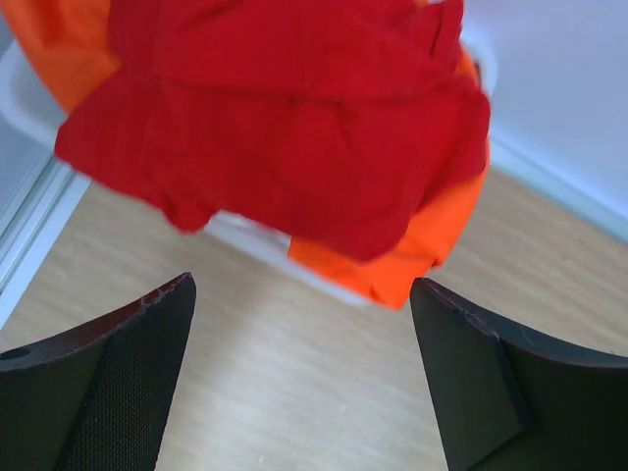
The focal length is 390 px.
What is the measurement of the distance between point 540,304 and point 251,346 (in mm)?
333

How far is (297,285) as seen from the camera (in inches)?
16.02

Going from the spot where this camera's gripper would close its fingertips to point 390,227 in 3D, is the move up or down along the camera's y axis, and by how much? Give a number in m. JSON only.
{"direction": "up", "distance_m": 0.025}

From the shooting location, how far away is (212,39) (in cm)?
20.7

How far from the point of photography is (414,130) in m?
0.247

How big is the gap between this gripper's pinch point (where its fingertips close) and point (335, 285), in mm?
153

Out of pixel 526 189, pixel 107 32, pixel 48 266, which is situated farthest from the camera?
pixel 526 189

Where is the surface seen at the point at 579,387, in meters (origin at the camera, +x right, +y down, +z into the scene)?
(0.042, 0.024, 0.060)

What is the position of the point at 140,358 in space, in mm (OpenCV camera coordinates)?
(-45, 31, 99)

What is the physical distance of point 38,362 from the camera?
0.067 m

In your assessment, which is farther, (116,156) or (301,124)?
(116,156)

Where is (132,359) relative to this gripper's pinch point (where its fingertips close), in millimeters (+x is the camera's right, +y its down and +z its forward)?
(-41, 12, -55)

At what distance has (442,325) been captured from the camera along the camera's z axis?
0.118 meters

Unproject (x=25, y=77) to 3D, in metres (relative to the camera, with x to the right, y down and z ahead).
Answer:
(-0.216, -0.120, 0.283)

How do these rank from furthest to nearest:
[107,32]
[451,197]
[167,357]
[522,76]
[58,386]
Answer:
[522,76]
[451,197]
[107,32]
[167,357]
[58,386]

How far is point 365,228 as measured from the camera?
0.752ft

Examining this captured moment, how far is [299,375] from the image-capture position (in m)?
0.400

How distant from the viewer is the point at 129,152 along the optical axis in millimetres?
243

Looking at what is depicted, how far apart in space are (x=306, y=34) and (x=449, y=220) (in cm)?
16.2

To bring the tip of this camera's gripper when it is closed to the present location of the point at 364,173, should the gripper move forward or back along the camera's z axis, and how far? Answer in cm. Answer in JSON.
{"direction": "forward", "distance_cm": 7.6}

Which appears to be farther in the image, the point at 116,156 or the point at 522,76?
the point at 522,76

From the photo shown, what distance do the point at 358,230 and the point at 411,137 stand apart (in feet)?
0.234

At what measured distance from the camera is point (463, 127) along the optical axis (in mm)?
275

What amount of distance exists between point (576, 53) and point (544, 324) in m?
0.291

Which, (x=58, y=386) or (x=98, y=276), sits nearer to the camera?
(x=58, y=386)

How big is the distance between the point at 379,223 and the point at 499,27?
217 millimetres

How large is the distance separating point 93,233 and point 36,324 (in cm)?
10.1
